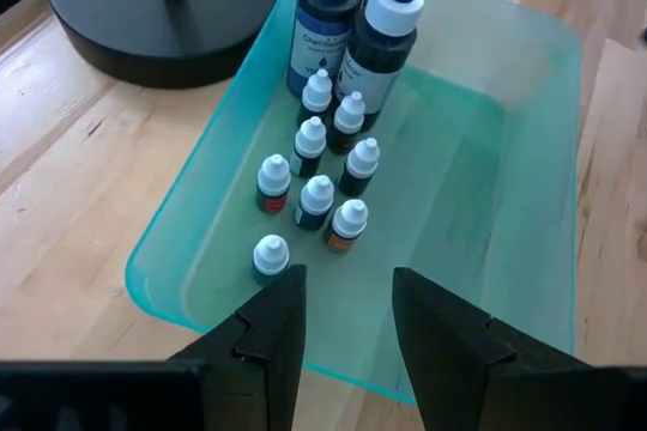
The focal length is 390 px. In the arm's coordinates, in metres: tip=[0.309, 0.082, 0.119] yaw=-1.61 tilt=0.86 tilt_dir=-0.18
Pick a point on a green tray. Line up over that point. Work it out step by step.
Green tray: pixel (499, 156)
Where the gripper would land: (305, 355)
Offset right in the picture ≈ 0.141 m
Offset up in the picture ≈ 0.143 m
Picture right, in the arm's axes = (cos(yaw), sin(yaw)) = (cos(-1.61), sin(-1.61)) = (-0.039, -0.999)
Picture up, in the arm's axes = (-sin(yaw), cos(yaw)) = (0.999, -0.039)
Move = offset right × picture right + offset up × picture up = 0.141 × (-0.039, -0.999) + 0.143 × (0.999, -0.039) = (0.137, -0.146) m
New position = tip + move = (0.309, 0.082) + (0.137, -0.146) = (0.446, -0.064) m
Length of the move = √(0.137² + (-0.146)²) = 0.200 m
Lined up to begin with (within 0.02 m)? 0.200 ≥ 0.02, so no
